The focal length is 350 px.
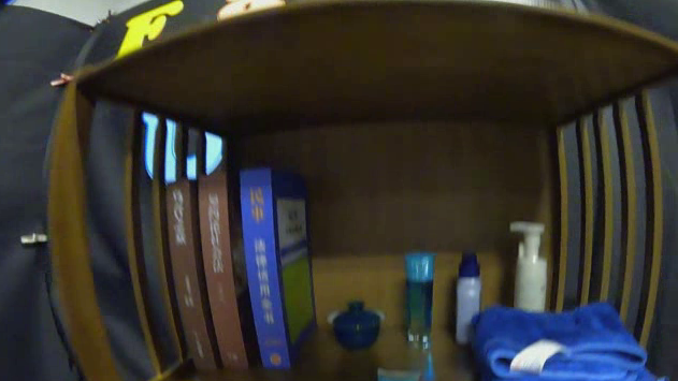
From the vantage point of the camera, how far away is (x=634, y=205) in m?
0.280

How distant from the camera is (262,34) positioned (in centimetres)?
24.9

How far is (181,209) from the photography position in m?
0.390

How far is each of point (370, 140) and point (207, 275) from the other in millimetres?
353

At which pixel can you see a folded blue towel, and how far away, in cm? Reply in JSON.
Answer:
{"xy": [562, 361], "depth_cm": 22.3}

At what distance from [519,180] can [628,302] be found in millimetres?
310

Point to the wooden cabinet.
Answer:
(69,232)

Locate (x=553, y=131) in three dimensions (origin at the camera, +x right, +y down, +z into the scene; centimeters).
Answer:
(34.0, -13.4, 50.0)

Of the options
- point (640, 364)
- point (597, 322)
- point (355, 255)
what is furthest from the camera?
point (355, 255)

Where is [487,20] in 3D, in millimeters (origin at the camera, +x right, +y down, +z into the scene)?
(99, -157, 221)

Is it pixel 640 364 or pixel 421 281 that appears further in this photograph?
pixel 421 281

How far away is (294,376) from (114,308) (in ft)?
3.049

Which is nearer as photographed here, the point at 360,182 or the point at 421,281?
the point at 421,281

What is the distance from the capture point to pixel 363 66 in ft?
1.080

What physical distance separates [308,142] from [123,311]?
35.27 inches

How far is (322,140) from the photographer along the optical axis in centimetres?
59.9

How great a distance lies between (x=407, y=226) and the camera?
0.569 m

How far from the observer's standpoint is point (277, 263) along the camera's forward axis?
403 mm

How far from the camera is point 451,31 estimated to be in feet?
0.810
